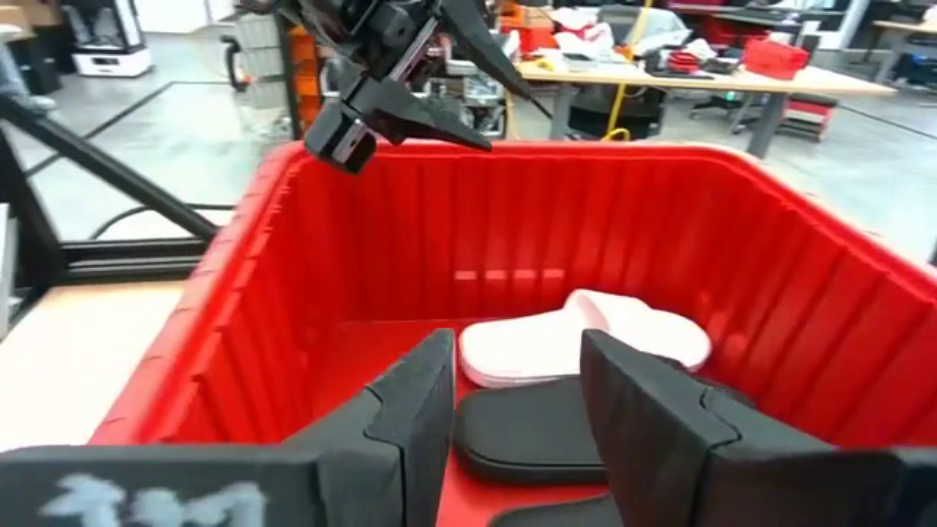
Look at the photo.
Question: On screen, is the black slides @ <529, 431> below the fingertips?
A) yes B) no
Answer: A)

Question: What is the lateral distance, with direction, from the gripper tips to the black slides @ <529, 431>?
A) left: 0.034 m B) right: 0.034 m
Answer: B)

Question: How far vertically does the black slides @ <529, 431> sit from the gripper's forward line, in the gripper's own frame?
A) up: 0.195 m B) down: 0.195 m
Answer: B)

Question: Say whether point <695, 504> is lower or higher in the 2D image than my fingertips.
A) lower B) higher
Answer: A)

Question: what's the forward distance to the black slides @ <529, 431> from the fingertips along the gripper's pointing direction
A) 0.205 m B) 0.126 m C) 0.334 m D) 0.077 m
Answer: A)

